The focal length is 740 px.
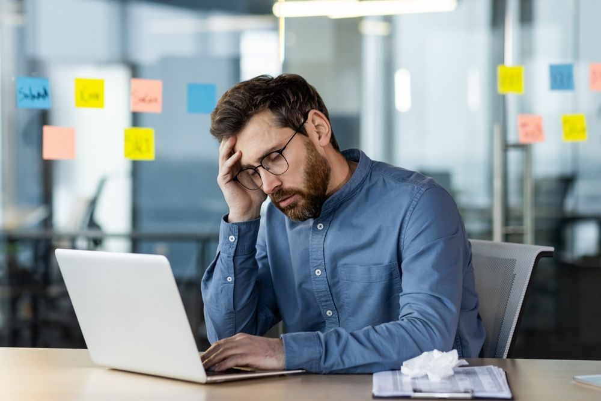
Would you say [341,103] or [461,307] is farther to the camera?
[341,103]

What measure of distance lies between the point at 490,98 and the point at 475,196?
0.46m

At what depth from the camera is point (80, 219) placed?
3514 millimetres

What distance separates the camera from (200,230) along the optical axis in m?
3.50

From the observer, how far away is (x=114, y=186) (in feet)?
11.5

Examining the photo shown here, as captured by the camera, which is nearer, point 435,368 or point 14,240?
point 435,368

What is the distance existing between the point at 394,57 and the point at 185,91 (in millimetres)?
987

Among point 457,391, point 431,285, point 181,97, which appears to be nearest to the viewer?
point 457,391

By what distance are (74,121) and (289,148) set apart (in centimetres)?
210

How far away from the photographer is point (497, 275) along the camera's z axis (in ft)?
5.60

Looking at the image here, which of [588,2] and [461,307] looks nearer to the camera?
[461,307]

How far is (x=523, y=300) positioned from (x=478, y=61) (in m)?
2.03

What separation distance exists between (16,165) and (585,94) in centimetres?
269

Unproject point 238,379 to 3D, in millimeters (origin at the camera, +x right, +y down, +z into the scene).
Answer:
(-103, 300, 1235)

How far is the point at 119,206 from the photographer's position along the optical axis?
11.5 feet

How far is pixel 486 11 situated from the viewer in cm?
343

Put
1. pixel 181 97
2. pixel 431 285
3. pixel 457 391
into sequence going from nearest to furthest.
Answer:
pixel 457 391 → pixel 431 285 → pixel 181 97

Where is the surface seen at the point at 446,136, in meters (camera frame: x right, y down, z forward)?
(0.68, -0.30, 3.45)

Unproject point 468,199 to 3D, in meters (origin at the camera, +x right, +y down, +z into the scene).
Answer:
(0.79, 0.00, 3.47)

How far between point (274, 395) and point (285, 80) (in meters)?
0.82

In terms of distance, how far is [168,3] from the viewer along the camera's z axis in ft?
11.4

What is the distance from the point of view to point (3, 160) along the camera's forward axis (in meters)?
3.50

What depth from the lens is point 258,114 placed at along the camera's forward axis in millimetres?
1641
